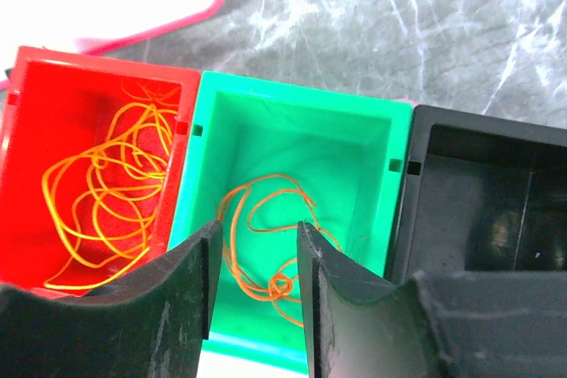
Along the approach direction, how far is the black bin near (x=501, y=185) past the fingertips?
8.1 centimetres

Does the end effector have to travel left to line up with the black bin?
no

